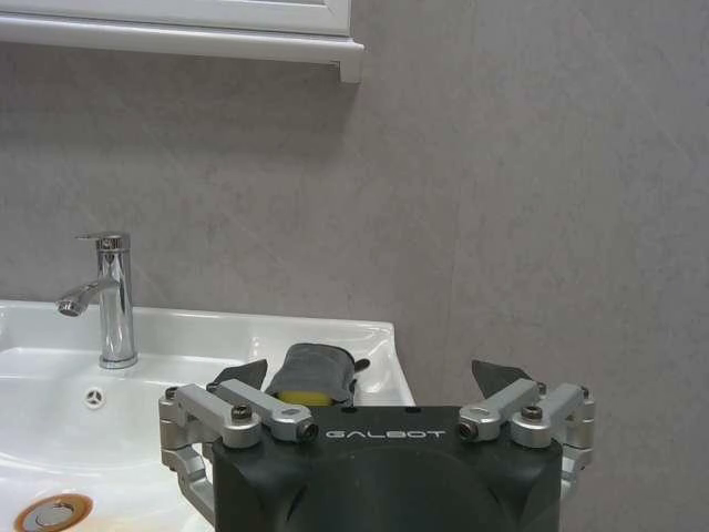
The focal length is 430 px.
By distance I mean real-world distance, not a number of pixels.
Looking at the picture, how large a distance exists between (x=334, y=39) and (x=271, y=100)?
151 mm

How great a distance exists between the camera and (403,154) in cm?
66.3

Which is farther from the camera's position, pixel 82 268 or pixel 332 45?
pixel 82 268

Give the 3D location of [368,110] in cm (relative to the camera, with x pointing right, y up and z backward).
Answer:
(2.9, 24.1, -65.3)

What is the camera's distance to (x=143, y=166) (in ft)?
2.169

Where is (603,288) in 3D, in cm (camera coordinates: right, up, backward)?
(40.8, -3.1, -68.9)

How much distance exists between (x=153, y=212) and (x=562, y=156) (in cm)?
63.9

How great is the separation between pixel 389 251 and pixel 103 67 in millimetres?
513

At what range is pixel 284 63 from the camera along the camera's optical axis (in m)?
0.642

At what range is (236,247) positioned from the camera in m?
0.678

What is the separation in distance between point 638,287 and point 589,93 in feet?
1.034

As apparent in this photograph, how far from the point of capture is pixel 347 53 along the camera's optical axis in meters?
0.543

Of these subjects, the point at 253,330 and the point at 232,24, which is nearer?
the point at 232,24

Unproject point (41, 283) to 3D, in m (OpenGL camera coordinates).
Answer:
(-0.491, -0.022, -0.684)

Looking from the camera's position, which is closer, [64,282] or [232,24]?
[232,24]

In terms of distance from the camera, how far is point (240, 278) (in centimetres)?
68.4

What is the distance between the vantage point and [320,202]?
2.200 ft

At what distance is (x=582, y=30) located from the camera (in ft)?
2.095

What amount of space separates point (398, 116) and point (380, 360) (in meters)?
0.367

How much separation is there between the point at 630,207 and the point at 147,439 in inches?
30.92

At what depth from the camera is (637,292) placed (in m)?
0.690
